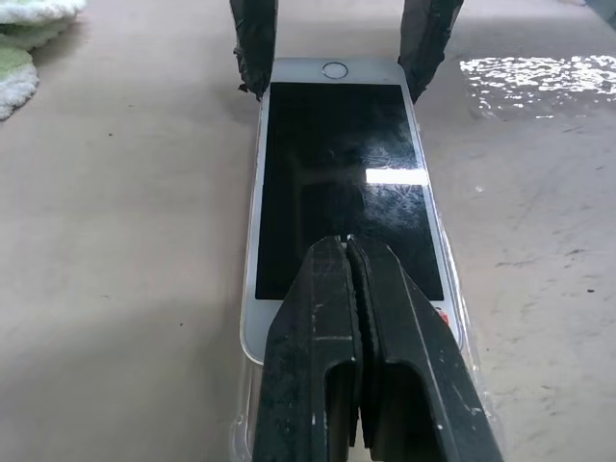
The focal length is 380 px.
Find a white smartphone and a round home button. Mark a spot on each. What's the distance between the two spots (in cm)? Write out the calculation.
White smartphone: pixel (341, 170), depth ~ 12.4 cm
Round home button: pixel (332, 69), depth ~ 14.8 cm
Difference in the image plane ~ 4.4 cm
Depth difference = 14.8 - 12.4 = 2.4 cm
Total distance = sqrt(difference in the image plane**2 + depth difference**2) = sqrt(4.4**2 + 2.4**2) = 5.0 cm
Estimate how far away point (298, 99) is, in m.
0.14
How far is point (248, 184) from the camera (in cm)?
13.6
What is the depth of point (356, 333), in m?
0.06
